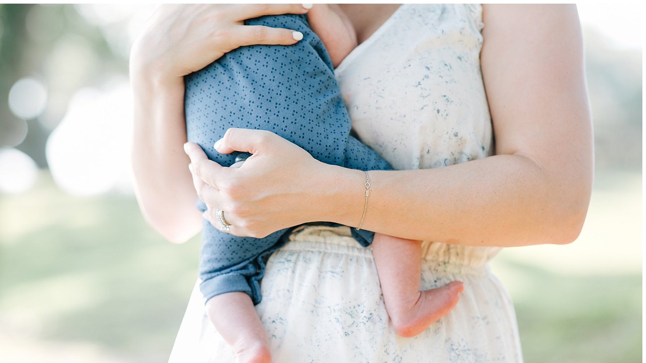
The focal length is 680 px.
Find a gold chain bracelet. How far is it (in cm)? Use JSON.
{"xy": [366, 200], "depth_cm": 66.2}
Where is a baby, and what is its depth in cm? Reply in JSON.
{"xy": [326, 137], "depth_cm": 70.0}
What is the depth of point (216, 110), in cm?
72.9
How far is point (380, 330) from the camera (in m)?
0.686
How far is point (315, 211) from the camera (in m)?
0.668
